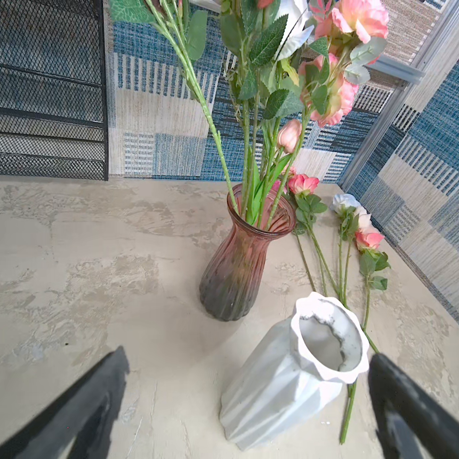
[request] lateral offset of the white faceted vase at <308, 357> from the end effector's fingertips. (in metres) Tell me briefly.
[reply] 0.048 m to the right, approximately.
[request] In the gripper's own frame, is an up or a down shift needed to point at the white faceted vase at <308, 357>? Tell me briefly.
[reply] Move the gripper down.
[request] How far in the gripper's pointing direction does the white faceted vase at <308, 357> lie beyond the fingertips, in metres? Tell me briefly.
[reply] Something like 0.069 m.
